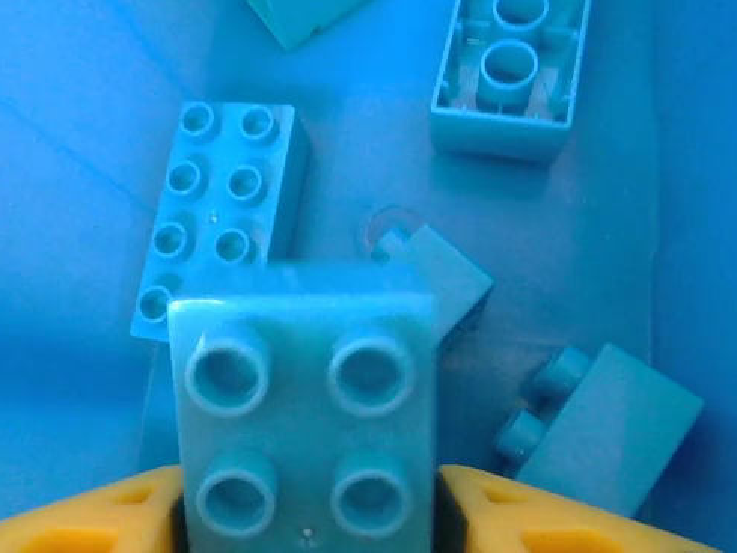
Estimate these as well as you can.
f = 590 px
If a depth image from this camera shows near things brighter, would the light-blue studded plastic brick at (308,412) appear darker than the upturned light-blue brick at (514,35)?
no

If this photo is mirrored horizontally, which side of the light-blue studded plastic brick at (308,412) will the upturned light-blue brick at (514,35) be on, right or left?
left

Which way would a fan aimed from the upturned light-blue brick at (514,35) at the light-blue studded plastic brick at (308,412) push the air, left or right as seen by the camera?
left

To group a napkin with the longer light-blue brick at (220,216), which side of the photo, right or left, should it be placed on?
left

